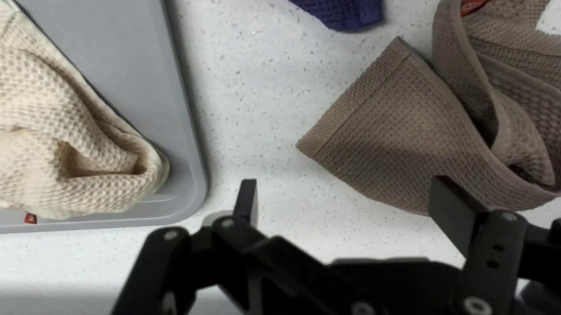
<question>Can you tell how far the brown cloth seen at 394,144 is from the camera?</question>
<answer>254 millimeters</answer>
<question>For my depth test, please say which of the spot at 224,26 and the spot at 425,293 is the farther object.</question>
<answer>the spot at 224,26</answer>
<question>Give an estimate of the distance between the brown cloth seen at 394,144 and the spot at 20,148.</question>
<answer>278 millimeters</answer>
